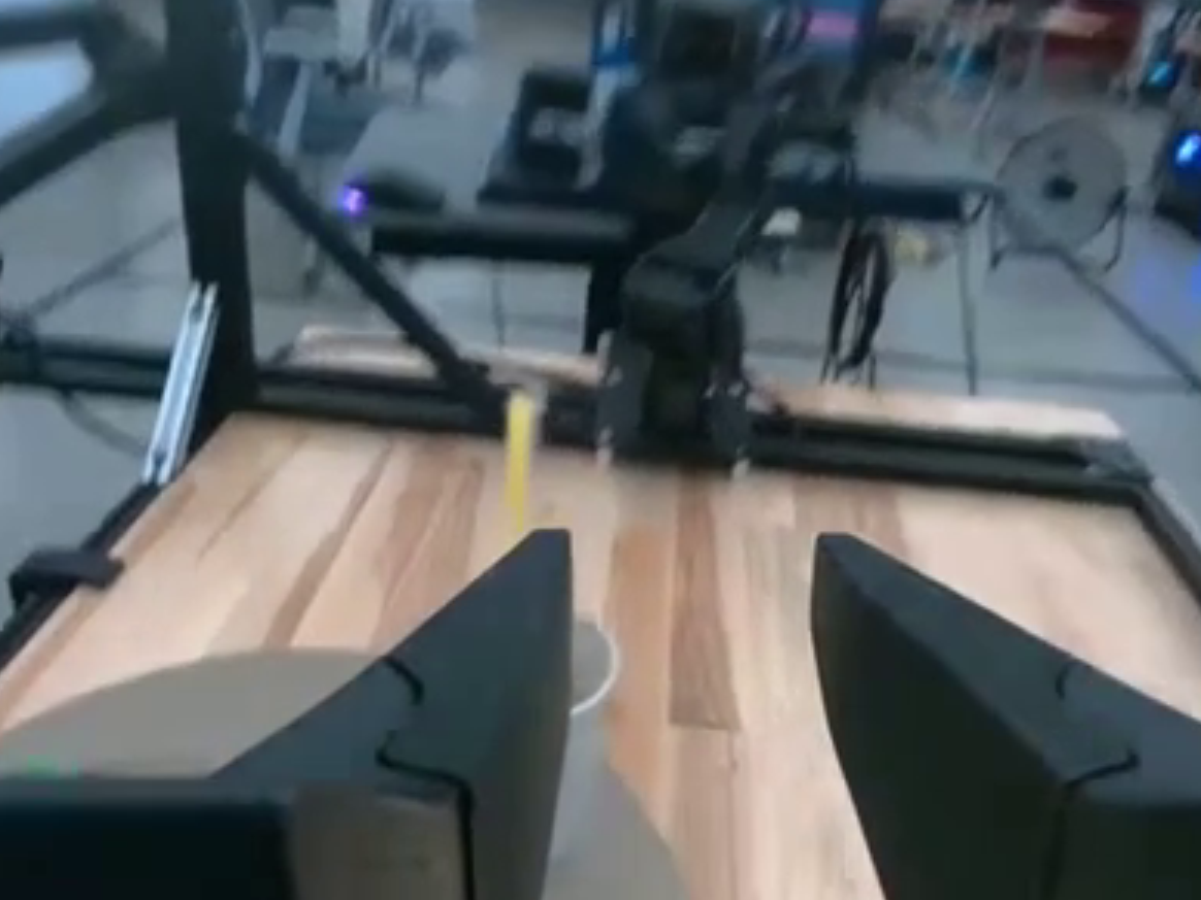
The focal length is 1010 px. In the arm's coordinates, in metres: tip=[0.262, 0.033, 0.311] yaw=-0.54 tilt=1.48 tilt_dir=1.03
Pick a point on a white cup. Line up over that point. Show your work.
White cup: pixel (602, 644)
Going straight down, the gripper lands: below the picture
Gap right in the picture ≈ 0.009 m
Gap up in the picture ≈ 0.255 m
Picture right, in the arm's axes = (cos(yaw), sin(yaw)) = (cos(-0.54), sin(-0.54)) = (0.858, -0.514)
Picture up, in the arm's axes = (-sin(yaw), cos(yaw)) = (0.514, 0.858)
Move = gap right × picture right + gap up × picture up = 0.009 × (0.858, -0.514) + 0.255 × (0.514, 0.858) = (0.139, 0.214) m
Target = tip + move = (0.262, 0.033) + (0.139, 0.214) = (0.401, 0.247) m
Distance to move = √(0.139² + 0.214²) = 0.255 m
Already lined up (within 0.02 m)? 0.255 ≥ 0.02, so no
